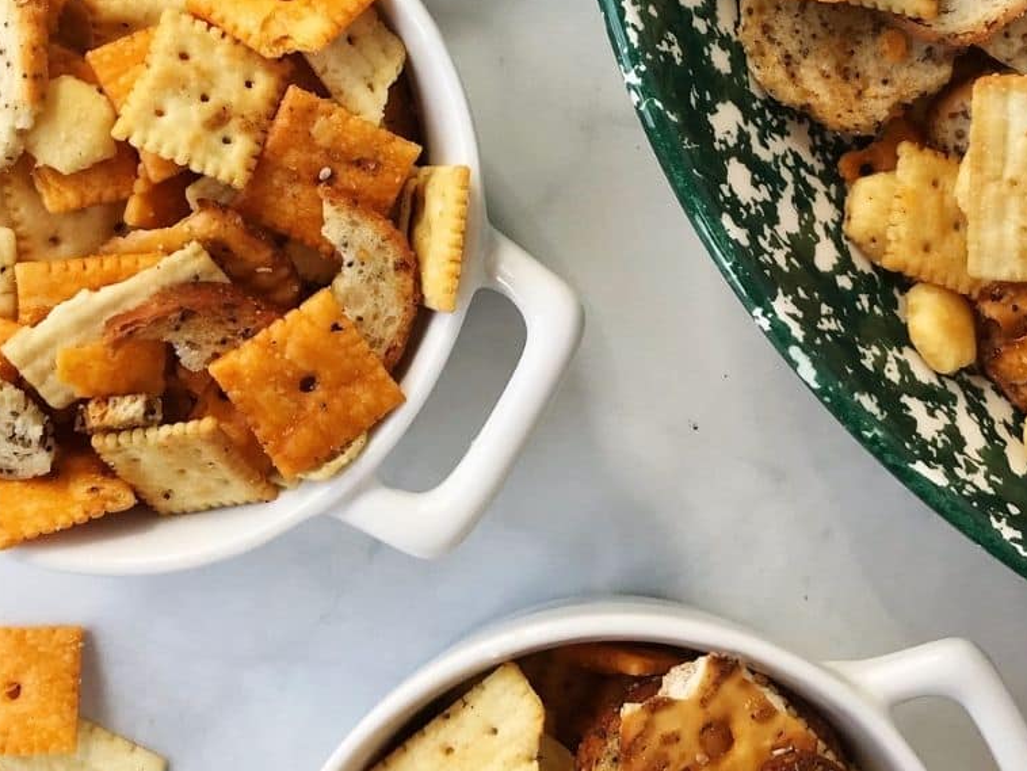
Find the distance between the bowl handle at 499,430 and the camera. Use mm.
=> 413 mm
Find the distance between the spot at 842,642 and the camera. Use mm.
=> 475 mm
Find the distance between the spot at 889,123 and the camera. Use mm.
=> 432 mm
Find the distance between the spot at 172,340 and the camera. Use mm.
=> 416 mm
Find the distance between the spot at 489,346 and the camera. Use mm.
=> 470 mm
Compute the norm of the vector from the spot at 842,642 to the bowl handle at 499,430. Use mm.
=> 99 mm
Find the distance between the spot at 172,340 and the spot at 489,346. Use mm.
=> 74 mm
